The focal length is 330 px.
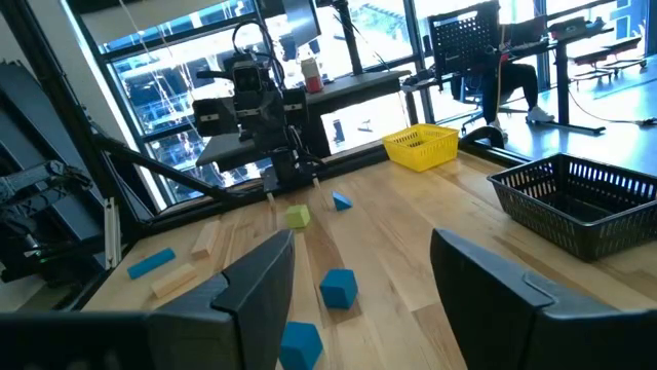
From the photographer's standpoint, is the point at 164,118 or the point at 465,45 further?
the point at 164,118

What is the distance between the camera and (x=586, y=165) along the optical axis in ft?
1.33

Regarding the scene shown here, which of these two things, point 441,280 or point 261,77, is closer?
point 441,280

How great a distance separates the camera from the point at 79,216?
81.16 inches

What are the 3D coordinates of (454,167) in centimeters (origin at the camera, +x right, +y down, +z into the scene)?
(22.8, -3.7, 63.9)

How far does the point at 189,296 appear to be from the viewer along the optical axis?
6.4cm

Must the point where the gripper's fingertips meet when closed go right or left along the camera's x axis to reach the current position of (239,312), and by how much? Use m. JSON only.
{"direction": "left", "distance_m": 0.028}

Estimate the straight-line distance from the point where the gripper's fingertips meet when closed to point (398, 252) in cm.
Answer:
33.5

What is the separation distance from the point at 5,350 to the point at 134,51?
11.917 feet

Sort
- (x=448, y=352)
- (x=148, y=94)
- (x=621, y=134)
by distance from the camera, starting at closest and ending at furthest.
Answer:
1. (x=448, y=352)
2. (x=621, y=134)
3. (x=148, y=94)

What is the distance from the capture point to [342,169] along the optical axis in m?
0.78

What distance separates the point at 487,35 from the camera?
271.7 centimetres

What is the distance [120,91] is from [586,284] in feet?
11.94

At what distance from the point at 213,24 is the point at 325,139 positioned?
2.52 m

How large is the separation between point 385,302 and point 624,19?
14.126 ft

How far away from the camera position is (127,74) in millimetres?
3009

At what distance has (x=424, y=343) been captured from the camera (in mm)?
291

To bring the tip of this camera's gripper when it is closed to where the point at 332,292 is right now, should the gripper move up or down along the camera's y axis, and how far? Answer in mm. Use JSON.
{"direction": "down", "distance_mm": 95}

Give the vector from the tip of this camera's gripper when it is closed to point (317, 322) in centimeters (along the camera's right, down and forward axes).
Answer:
(-2.9, 12.5, 24.2)

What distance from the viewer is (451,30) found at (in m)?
2.71

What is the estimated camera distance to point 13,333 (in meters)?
0.04

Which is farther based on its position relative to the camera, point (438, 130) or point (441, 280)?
point (438, 130)

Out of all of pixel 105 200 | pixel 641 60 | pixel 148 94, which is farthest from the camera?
pixel 641 60

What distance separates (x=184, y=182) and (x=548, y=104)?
3.71 m

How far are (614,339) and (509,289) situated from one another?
2.2cm

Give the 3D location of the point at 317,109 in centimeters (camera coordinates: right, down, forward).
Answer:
(-6.4, -27.8, 120.6)

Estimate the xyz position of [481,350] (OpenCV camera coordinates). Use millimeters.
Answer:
(34, 38, 76)
